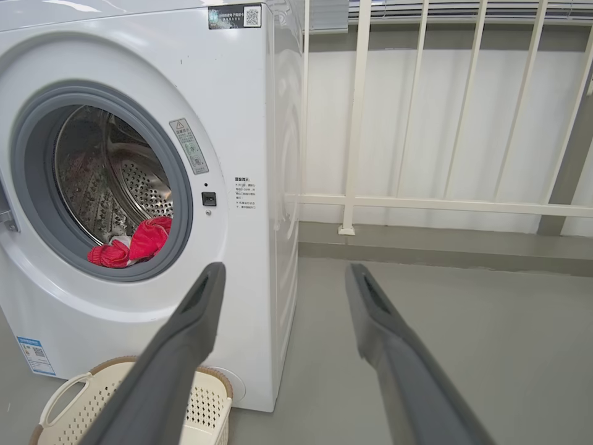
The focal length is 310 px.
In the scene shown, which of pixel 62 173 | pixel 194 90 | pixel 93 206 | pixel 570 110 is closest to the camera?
pixel 194 90

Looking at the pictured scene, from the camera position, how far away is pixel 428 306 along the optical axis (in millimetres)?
999

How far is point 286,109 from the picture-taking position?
1.732 feet

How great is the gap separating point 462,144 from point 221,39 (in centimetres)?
117.8

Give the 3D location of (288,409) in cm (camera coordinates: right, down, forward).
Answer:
(-1.9, 39.9, 61.5)

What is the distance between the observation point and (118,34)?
1.257 feet

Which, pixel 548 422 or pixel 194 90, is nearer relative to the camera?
pixel 194 90

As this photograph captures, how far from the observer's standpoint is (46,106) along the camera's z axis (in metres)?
0.439

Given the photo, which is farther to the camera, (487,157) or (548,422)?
(487,157)

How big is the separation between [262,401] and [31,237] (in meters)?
0.542

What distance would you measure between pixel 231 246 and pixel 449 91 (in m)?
1.162

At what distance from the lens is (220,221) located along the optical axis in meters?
0.469

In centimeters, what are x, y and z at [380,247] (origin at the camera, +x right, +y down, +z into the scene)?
(34.0, 10.3, 126.4)

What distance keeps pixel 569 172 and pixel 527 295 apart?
488mm

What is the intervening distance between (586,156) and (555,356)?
76.3cm

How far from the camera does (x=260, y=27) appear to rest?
36.7 cm

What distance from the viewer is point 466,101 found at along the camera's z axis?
1192 millimetres

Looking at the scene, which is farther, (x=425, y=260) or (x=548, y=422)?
(x=425, y=260)

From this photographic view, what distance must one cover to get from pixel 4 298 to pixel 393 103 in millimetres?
1369

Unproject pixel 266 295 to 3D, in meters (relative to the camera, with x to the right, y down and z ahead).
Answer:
(-0.051, 0.119, 0.485)

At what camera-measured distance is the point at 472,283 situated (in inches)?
45.05

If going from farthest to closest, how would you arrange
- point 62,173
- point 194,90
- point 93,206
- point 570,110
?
point 570,110
point 93,206
point 62,173
point 194,90

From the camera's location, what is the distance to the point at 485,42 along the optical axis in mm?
1164
